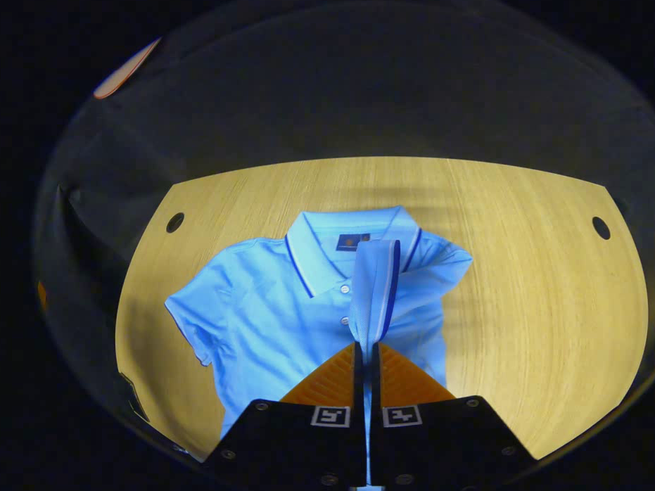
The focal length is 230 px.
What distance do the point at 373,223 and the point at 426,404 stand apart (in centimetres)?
24.8

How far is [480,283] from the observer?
0.705 ft

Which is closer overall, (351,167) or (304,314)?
(304,314)

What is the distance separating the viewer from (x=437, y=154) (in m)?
0.334

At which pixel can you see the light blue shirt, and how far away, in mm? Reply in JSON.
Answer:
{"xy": [263, 320], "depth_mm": 251}

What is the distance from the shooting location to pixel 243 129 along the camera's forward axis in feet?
1.031

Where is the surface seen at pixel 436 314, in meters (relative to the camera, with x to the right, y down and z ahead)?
(0.114, 0.085, 0.208)

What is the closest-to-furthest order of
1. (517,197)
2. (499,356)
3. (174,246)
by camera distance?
(499,356)
(517,197)
(174,246)

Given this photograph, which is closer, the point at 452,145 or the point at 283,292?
the point at 283,292

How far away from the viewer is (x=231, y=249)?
1.024ft

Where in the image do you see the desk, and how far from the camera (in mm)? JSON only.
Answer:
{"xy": [529, 305], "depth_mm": 178}

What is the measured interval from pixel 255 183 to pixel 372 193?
9.22 inches

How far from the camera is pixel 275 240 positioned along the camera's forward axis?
0.306m

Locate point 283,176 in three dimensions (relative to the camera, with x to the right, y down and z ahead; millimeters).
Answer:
(-87, -147, 407)

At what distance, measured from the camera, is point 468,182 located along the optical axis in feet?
0.988

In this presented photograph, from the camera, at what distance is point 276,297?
0.262 metres

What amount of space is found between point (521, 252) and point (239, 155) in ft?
1.704

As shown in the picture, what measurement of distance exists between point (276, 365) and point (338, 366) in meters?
0.149

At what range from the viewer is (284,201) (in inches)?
14.54
